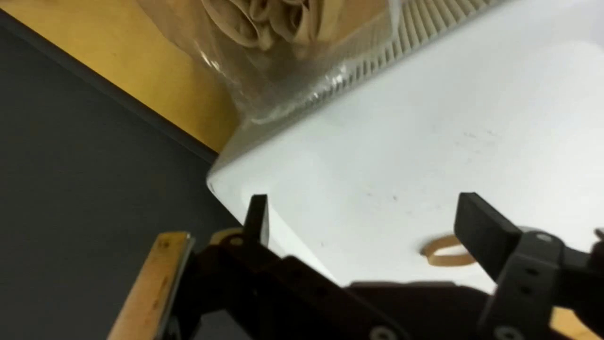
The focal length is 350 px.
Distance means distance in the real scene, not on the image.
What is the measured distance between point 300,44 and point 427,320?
0.718 ft

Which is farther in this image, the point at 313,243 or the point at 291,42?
the point at 313,243

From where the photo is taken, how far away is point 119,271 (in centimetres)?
63.8

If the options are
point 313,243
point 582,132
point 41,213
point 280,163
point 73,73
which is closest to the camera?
point 582,132

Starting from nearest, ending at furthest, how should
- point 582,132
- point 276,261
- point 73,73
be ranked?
point 276,261
point 582,132
point 73,73

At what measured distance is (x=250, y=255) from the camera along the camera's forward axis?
0.349 feet

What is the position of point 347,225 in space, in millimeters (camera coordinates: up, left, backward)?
(-54, -45, -338)

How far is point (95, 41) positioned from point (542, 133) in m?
0.527

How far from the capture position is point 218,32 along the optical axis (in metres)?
0.269

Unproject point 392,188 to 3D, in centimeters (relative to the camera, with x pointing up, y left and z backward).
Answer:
(-1.5, -8.0, -30.3)

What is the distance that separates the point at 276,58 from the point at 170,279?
21.6cm

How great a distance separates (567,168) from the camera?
0.848 feet

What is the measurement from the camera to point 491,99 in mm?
243

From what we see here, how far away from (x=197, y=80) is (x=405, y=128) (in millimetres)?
311

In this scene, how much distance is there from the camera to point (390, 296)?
90 mm

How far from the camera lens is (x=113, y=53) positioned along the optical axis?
0.474m

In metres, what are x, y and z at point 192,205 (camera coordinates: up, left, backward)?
(-0.057, 0.180, -0.570)

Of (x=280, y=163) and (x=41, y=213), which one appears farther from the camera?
(x=41, y=213)

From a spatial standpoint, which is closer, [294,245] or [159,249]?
[159,249]

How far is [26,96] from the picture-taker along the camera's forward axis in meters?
0.505

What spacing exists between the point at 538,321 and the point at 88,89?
0.590 meters

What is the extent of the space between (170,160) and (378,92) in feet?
1.281

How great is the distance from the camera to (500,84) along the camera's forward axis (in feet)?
0.773
